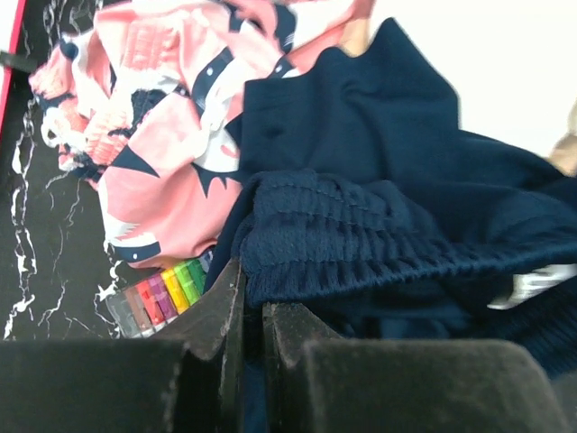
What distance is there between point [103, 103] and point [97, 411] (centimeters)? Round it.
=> 33cm.
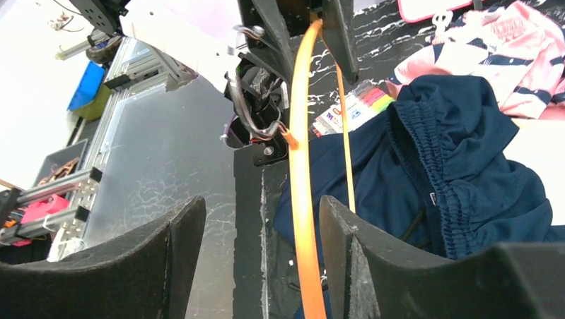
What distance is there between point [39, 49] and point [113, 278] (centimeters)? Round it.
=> 293cm.
